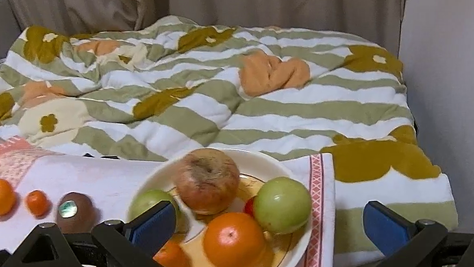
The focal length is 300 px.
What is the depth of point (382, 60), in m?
1.00
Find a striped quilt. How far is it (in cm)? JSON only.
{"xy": [160, 92], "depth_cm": 86.9}
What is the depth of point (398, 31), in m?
1.20
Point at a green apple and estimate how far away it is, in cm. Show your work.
Pixel: (282, 204)
Opposite edges: (253, 205), (311, 205)
Size in the image = 311 - 253 = 58 px
Physical size: about 5.3 cm
Distance = focal length * physical size / size in the image = 300 * 5.3 / 58 = 27.4 cm
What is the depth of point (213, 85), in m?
0.82
